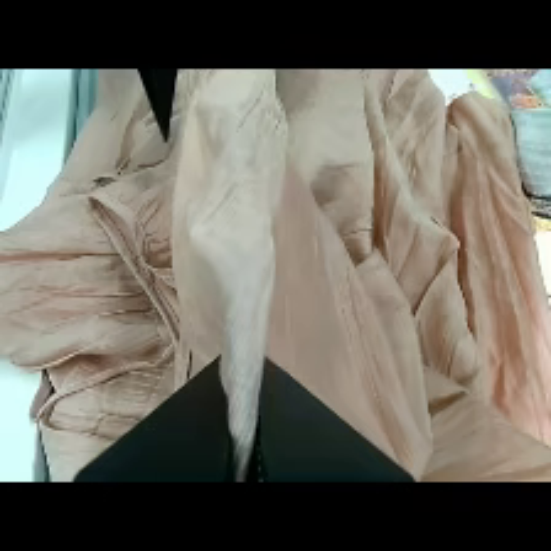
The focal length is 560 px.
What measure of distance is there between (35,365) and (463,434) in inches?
11.79

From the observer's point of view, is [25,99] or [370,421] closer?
[370,421]

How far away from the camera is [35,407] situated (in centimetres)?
42.3

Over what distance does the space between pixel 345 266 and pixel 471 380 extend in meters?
0.109

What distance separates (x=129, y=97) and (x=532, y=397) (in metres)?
0.480

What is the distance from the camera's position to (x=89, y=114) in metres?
0.627

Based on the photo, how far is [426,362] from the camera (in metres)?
0.376

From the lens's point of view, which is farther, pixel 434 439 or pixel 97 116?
pixel 97 116

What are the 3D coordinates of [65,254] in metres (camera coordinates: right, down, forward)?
(-0.134, -0.039, 0.434)

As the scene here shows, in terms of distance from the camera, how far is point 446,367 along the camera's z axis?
37.0cm

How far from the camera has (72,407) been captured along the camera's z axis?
0.405m

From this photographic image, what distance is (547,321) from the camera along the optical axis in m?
0.380

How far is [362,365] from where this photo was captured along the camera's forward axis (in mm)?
359

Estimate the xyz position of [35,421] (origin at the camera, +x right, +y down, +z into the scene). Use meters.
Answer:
(-0.150, 0.086, 0.416)

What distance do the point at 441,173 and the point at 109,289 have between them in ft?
0.908

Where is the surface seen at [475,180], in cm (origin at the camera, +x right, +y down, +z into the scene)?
(18.0, -9.5, 43.1)

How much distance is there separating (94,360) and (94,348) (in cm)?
1.4

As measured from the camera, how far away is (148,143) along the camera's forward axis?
21.14 inches

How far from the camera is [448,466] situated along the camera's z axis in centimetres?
32.9

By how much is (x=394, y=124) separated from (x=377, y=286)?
163 mm
